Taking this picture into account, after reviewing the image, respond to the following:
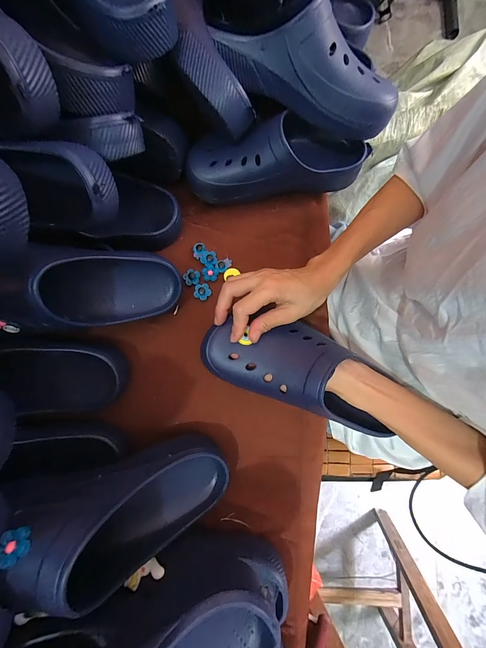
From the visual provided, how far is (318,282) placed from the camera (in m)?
0.309

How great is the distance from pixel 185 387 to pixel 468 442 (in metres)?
0.338

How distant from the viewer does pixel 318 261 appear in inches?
12.95

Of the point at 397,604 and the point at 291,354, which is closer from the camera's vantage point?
the point at 291,354

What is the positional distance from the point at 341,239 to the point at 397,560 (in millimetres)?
950

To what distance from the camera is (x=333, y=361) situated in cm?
29.2

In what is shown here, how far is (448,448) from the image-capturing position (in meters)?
0.290

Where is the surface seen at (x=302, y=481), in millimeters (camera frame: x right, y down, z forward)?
(80, 213, 362)

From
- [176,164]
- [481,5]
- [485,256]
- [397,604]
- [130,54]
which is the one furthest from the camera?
[481,5]

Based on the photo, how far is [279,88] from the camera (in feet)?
1.112

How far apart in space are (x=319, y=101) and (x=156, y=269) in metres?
0.297

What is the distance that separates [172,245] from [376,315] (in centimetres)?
32.4

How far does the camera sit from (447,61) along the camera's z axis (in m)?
0.685

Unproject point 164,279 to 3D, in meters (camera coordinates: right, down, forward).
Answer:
(-0.107, -0.062, 0.368)

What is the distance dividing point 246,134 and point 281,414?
1.256ft

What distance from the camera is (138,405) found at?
1.186 ft

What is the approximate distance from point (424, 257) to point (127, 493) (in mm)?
382

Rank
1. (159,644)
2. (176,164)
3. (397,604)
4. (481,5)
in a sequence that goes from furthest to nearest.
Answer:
(481,5) → (397,604) → (176,164) → (159,644)

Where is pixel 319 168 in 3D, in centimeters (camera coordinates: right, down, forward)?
(10.8, -21.8, 37.7)

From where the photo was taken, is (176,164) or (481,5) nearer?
(176,164)

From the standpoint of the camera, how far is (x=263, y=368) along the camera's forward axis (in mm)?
312

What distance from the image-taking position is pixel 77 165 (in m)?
0.252
